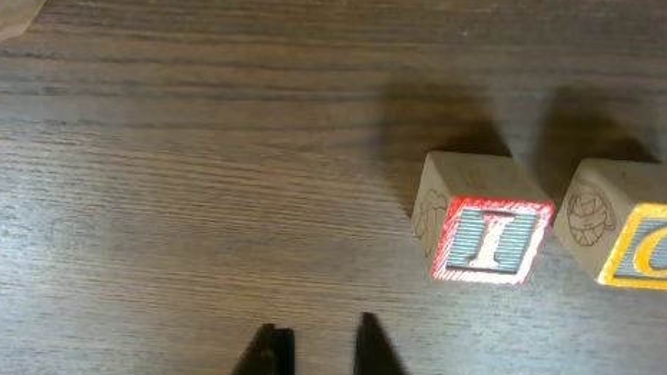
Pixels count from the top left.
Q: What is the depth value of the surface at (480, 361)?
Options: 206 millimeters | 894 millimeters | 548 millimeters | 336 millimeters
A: 206 millimeters
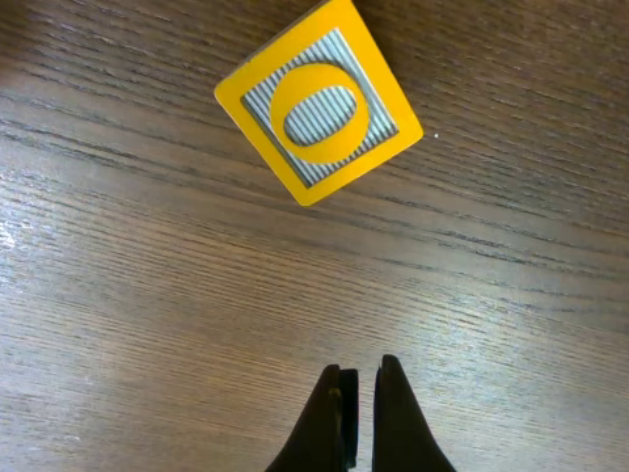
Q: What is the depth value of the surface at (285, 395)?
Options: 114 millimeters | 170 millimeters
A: 170 millimeters
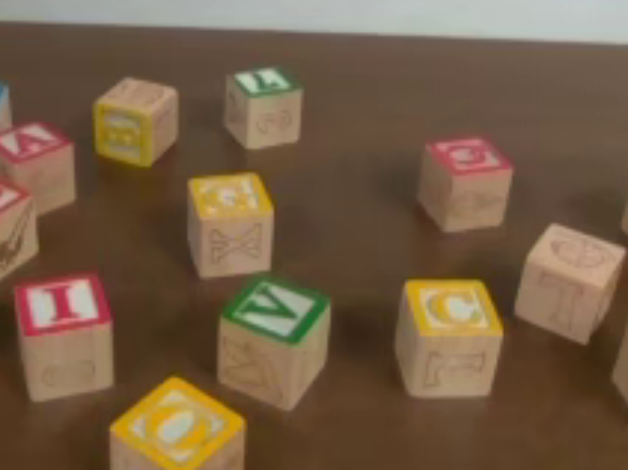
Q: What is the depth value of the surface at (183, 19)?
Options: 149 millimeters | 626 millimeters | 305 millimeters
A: 626 millimeters
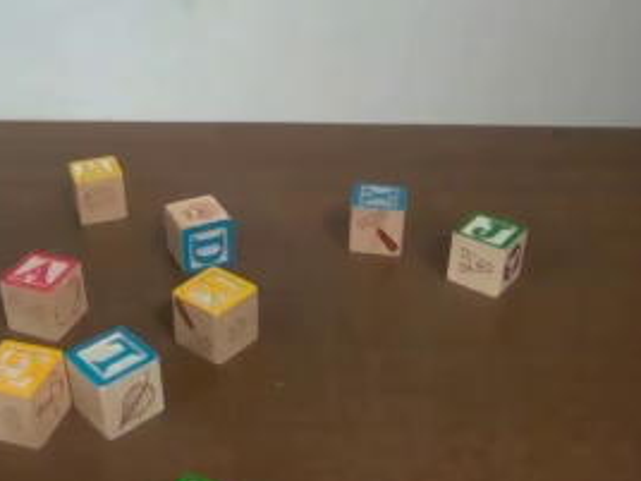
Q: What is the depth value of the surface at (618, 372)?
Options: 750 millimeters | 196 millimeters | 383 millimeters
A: 383 millimeters
